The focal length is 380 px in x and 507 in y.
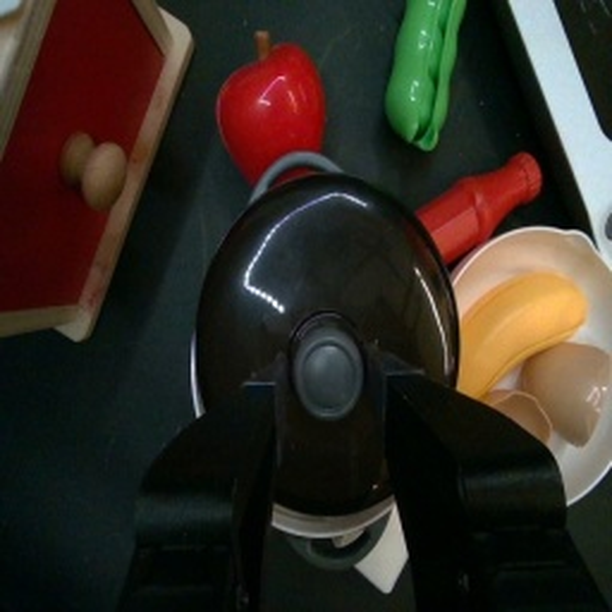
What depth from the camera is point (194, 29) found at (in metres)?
0.21

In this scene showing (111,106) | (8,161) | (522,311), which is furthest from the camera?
(522,311)

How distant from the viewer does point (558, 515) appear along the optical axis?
0.07 meters

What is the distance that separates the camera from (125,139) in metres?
0.19

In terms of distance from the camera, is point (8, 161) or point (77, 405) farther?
point (77, 405)

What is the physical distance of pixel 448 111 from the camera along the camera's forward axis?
0.710 ft

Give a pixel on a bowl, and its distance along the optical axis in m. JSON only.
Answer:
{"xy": [555, 259], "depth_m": 0.202}

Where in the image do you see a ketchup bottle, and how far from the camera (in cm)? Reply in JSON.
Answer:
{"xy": [484, 204], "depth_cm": 19.4}

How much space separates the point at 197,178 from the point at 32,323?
0.322 feet

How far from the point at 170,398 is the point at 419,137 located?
17.6 cm

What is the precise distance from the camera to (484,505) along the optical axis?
71 mm

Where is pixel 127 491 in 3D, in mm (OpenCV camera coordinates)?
(-108, 82, 224)

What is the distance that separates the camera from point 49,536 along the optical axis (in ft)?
0.74

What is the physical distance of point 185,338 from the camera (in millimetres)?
219

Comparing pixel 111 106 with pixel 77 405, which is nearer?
pixel 111 106

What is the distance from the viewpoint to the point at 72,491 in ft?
0.73

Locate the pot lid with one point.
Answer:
(328, 355)

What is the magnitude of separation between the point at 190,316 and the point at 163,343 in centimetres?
1.9

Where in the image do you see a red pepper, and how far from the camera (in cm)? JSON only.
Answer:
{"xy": [271, 106], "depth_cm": 17.2}

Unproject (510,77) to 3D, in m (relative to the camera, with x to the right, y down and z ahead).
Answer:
(0.118, -0.101, 0.215)

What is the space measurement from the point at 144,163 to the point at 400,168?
0.14 meters
